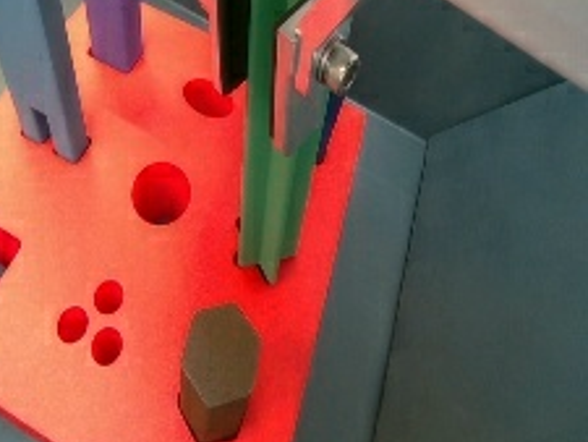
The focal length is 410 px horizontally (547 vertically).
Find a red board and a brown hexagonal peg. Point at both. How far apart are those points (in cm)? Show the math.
Red board: pixel (61, 231), depth: about 23.0 cm
Brown hexagonal peg: pixel (220, 364), depth: about 15.7 cm
Gap in the image plane: about 10.0 cm
Depth gap = 23.0 - 15.7 = 7.3 cm
Distance = sqrt(gap in the image plane^2 + depth gap^2) = sqrt(10.0^2 + 7.3^2) = 12.4 cm
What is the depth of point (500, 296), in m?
0.242
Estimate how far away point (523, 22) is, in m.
0.060
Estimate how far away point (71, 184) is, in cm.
24.4
